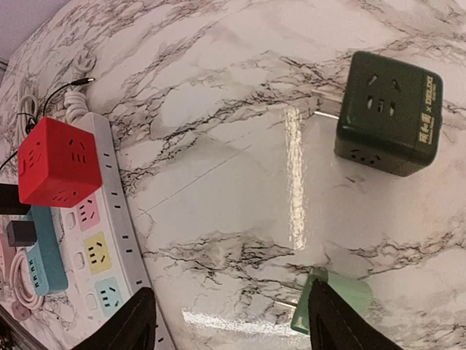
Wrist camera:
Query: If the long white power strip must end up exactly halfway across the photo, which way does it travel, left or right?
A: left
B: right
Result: B
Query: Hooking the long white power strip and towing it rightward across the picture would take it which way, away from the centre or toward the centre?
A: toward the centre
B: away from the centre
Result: A
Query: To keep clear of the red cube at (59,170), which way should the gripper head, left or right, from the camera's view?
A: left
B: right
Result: B
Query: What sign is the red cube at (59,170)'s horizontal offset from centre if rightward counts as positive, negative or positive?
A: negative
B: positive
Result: A
